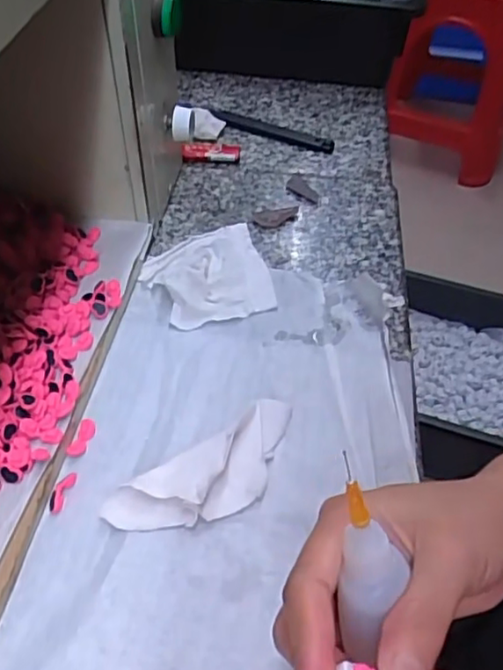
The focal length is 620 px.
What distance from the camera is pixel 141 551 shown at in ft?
1.05

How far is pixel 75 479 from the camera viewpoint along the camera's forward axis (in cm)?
34.5

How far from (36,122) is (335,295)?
0.24 meters

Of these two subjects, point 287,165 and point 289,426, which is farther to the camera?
point 287,165

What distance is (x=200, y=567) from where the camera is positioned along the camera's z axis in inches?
12.46

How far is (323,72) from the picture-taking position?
0.80 m

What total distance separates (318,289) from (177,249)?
11.3 cm

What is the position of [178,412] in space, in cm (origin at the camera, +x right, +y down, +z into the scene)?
(-4.4, 4.7, 37.6)

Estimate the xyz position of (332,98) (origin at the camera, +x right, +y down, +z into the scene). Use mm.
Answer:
(86, -249, 653)

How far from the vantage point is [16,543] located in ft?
1.01

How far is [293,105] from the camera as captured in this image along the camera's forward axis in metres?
0.64

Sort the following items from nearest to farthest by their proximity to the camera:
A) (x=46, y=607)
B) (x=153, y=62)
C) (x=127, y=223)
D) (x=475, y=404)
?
(x=46, y=607), (x=127, y=223), (x=153, y=62), (x=475, y=404)

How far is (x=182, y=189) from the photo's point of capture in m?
0.53

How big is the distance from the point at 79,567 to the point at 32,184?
0.28m

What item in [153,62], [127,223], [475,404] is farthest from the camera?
[475,404]

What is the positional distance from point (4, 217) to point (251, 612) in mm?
308

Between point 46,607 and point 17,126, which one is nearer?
point 46,607

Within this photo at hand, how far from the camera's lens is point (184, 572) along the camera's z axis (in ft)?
1.03

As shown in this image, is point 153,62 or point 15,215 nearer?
point 15,215

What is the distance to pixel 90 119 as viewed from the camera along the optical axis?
16.53 inches

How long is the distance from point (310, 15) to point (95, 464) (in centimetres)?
50.5

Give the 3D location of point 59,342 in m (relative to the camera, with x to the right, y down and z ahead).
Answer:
(-0.119, 0.005, 0.384)

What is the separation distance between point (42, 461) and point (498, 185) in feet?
6.17
